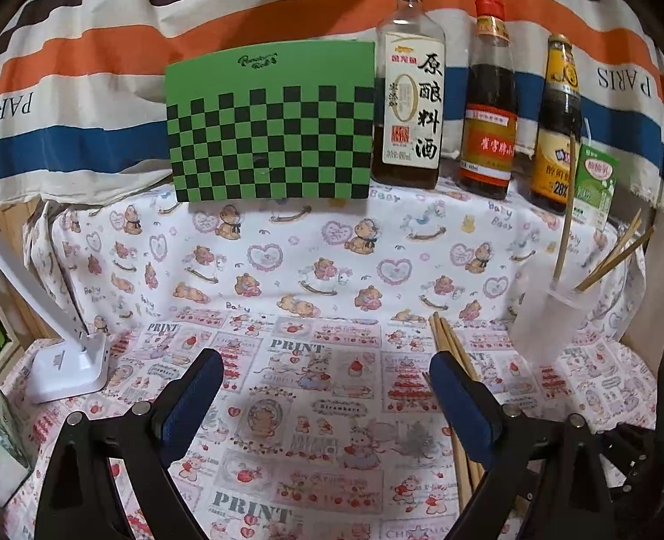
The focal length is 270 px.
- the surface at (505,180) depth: 24.4 cm
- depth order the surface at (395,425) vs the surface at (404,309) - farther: the surface at (404,309)
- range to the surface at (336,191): 21.4 cm
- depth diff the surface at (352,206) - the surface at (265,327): -4.6 cm
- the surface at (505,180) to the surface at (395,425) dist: 27.2 cm
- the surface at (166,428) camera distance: 5.9 cm
